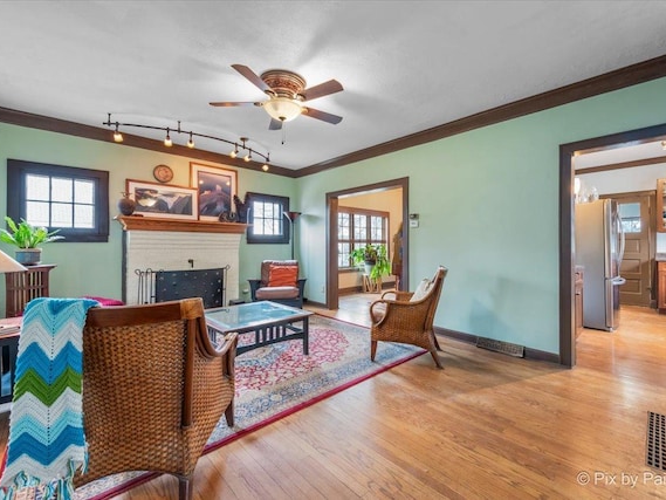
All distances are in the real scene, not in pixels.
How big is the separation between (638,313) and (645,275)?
0.76 metres

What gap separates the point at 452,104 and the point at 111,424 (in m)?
3.86

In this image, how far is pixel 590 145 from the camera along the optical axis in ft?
9.41

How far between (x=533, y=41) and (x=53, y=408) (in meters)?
3.56

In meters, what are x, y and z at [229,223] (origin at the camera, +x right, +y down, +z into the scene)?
(-1.73, -0.45, 5.22)

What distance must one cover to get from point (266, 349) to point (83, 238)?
2921 mm

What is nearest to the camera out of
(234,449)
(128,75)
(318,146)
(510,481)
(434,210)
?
(510,481)

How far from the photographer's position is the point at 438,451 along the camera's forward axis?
5.94 ft

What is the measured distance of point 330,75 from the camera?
2.75 meters

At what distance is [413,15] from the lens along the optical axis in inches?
80.6

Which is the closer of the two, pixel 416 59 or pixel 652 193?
pixel 416 59

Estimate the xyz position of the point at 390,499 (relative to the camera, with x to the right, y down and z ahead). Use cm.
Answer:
(28, 120, 147)

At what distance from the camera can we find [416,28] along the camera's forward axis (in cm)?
217

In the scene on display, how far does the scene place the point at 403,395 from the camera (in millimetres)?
2476

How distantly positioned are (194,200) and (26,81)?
7.55 feet

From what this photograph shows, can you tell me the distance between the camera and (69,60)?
262 cm

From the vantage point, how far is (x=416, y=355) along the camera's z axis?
3.30 m

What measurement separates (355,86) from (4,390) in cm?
358

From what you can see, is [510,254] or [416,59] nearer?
[416,59]

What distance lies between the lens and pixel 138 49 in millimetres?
2449

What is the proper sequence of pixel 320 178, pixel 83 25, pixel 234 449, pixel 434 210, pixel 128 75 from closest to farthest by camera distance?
pixel 234 449
pixel 83 25
pixel 128 75
pixel 434 210
pixel 320 178

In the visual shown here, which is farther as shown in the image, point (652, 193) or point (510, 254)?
point (652, 193)

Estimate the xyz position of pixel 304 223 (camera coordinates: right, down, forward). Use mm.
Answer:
(-566, -552, 6312)
